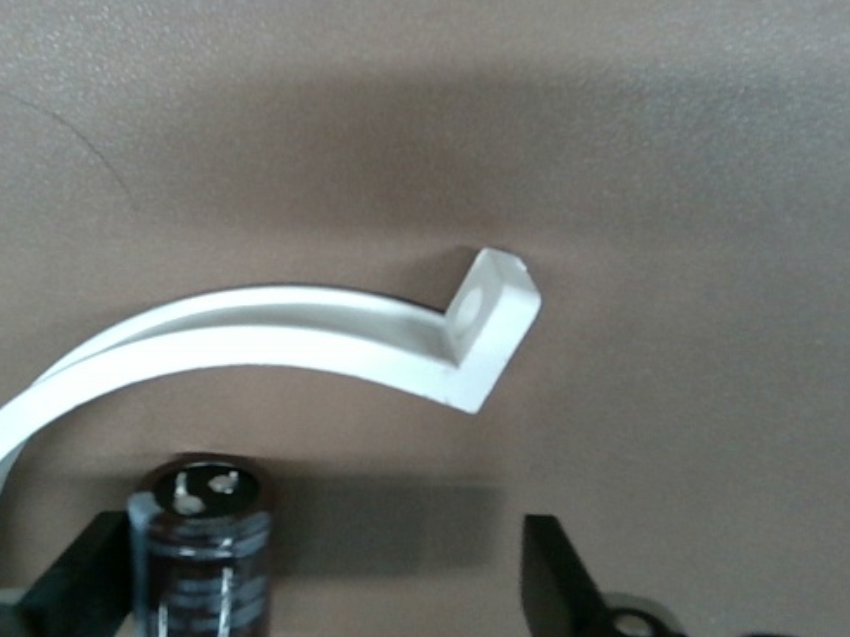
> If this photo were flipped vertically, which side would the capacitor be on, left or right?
left
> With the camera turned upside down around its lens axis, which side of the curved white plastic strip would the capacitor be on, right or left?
right
